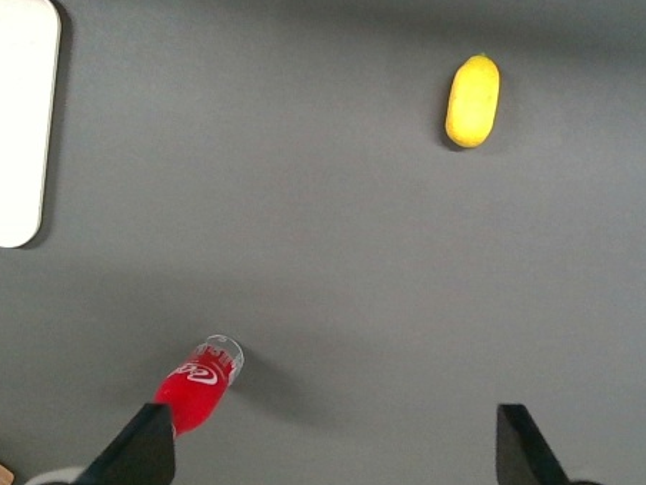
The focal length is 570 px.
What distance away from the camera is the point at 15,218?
0.601 metres

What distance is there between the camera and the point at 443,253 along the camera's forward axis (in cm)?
57.3

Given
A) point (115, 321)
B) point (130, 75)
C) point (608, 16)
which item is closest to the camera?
point (608, 16)

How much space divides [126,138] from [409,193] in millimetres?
288

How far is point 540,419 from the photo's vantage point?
24.77 inches

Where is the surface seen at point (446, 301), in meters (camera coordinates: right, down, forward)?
(0.128, 0.061, 0.582)

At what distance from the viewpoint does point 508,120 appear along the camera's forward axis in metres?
0.543

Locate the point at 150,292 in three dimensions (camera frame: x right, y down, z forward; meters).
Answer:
(-0.178, 0.052, 0.607)

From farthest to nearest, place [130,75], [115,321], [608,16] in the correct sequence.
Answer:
[115,321], [130,75], [608,16]

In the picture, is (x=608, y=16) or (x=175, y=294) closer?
(x=608, y=16)

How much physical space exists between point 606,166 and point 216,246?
0.400m

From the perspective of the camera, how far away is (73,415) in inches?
25.35

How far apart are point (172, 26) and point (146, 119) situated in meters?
0.094

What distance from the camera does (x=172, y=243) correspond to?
23.40 inches

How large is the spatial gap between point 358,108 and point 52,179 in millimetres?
317

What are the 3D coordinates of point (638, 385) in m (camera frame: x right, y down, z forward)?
(0.333, 0.151, 0.586)

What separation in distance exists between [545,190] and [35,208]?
20.23 inches

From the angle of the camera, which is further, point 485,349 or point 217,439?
point 217,439

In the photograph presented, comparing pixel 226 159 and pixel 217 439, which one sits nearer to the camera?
pixel 226 159

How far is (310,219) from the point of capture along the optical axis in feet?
1.896

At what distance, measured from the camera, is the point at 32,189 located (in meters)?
0.595

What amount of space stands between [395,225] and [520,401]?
0.810 feet

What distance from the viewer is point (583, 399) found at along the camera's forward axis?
594 mm
